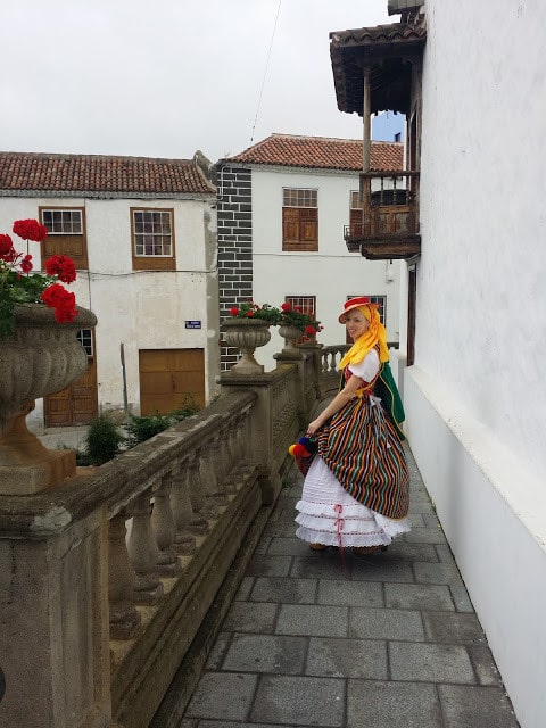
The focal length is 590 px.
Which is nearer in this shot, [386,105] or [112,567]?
[112,567]

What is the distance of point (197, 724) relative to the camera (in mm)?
2496

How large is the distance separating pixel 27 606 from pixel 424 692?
1.95 meters

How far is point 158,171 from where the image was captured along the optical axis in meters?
18.1

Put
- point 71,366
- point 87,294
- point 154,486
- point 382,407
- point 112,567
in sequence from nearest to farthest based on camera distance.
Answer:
point 71,366
point 112,567
point 154,486
point 382,407
point 87,294

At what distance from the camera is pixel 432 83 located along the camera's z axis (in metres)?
6.46

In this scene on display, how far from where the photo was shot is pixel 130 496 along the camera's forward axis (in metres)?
2.28

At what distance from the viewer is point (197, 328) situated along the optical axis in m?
17.9

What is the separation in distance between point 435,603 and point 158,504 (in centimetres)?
186

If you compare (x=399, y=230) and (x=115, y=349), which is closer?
(x=399, y=230)

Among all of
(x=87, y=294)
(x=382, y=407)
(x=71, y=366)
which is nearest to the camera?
(x=71, y=366)

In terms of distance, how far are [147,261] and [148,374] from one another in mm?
3396

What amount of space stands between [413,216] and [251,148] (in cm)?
1160

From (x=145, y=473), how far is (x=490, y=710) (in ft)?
5.94

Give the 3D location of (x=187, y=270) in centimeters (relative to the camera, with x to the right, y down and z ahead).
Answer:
(-257, -281, 1780)

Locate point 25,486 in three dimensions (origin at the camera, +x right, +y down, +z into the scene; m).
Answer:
(-0.66, 0.33, 1.59)

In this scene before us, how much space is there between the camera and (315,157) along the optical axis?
18047 millimetres

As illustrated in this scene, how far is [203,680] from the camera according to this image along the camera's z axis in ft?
9.14

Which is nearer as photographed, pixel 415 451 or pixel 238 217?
pixel 415 451

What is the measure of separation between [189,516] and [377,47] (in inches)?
262

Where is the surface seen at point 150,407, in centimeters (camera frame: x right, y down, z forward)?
(-368, 132, 1791)

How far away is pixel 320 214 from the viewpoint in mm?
17891

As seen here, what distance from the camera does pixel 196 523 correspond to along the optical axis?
3.27 meters
